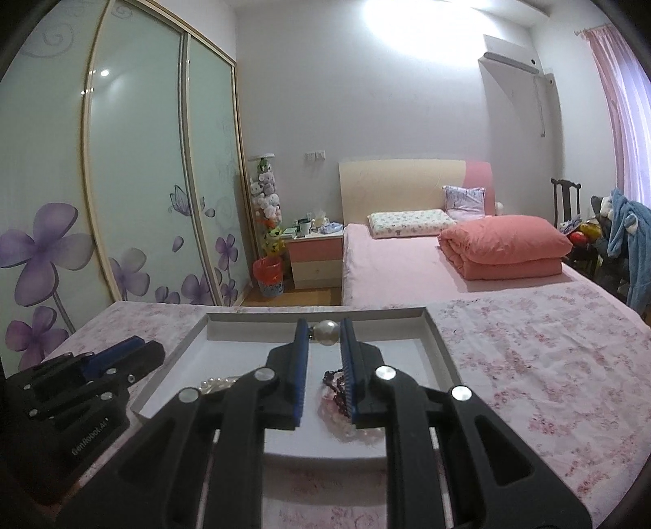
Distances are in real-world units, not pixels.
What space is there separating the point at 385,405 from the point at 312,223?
6.876 feet

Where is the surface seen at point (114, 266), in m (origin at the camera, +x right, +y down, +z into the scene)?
(-0.907, 0.005, 0.802)

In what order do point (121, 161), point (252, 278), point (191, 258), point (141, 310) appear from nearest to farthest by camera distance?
point (141, 310) → point (121, 161) → point (191, 258) → point (252, 278)

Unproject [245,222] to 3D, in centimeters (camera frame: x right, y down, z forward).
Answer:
(-72.7, -39.6, 222.4)

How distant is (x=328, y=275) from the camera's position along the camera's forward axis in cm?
206.8

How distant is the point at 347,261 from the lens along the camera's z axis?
1.48m

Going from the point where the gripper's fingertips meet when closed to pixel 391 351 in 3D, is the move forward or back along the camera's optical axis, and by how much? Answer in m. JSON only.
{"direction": "forward", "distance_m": 0.162}

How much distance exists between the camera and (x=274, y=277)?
6.604 ft

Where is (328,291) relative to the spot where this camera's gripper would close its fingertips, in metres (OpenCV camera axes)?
(0.034, 0.175, 1.933)

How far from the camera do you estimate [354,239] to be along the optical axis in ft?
5.92

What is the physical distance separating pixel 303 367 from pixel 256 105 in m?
2.48

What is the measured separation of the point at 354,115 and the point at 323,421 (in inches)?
89.36

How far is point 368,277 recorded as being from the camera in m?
1.22

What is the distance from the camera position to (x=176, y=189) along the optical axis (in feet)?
4.11

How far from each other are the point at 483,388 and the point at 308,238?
6.007 feet

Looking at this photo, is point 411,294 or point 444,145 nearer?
point 411,294

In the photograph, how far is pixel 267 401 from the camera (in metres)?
0.07

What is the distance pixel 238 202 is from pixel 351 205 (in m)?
0.99

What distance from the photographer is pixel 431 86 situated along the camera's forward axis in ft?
5.63

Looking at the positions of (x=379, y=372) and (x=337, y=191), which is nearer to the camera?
(x=379, y=372)

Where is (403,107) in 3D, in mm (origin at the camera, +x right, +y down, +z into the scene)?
(712, -1413, 1836)

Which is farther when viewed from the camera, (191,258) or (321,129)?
(321,129)

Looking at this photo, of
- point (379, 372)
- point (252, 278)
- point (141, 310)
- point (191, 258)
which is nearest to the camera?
point (379, 372)

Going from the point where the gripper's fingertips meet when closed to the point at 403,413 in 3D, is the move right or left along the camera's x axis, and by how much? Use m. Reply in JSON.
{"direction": "right", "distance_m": 0.021}

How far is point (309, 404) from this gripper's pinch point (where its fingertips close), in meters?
0.14

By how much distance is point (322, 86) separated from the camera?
1.83 m

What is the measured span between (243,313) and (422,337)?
256 mm
